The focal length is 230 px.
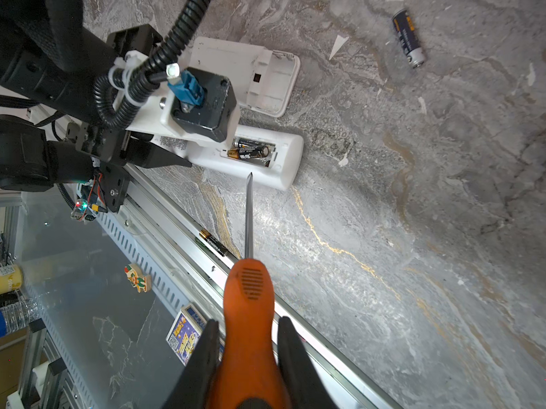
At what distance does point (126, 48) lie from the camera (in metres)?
0.168

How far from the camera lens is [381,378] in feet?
0.705

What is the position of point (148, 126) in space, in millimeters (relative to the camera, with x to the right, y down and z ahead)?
(-84, -49, 144)

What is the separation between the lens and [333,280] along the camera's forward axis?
0.223 meters

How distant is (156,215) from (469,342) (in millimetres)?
349

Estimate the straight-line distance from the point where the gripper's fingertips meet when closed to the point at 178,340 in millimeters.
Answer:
250

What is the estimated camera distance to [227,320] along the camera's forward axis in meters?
0.079

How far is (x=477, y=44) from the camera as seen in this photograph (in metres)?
0.172

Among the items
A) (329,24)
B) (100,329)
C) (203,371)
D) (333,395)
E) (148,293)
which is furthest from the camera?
(100,329)

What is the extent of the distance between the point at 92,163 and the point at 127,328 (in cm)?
26.7

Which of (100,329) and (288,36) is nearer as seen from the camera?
(288,36)

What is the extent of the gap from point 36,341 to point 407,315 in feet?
2.653

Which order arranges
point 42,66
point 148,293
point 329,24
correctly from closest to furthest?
point 42,66 → point 329,24 → point 148,293

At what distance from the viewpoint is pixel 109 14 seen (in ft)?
1.065

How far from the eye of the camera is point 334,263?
0.222 metres

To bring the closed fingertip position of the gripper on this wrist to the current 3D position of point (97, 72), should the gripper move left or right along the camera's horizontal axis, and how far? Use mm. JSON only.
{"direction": "left", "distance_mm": 106}

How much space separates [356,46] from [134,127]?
18.8 centimetres

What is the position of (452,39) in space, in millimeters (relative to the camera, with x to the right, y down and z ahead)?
(125, -109, 176)

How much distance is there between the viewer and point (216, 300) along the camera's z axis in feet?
0.933

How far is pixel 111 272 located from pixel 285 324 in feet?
1.344

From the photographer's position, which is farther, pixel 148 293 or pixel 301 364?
pixel 148 293

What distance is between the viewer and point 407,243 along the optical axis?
7.80 inches

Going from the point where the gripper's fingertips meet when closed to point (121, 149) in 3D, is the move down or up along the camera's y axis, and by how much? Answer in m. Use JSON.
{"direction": "up", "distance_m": 0.088}

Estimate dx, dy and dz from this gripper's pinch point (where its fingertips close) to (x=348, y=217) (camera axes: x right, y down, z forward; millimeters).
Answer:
(78, -38, 120)

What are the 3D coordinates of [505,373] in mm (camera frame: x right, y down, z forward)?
(160, 110, 183)

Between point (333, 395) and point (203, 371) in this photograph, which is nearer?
point (203, 371)

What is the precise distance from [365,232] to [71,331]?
2.039 feet
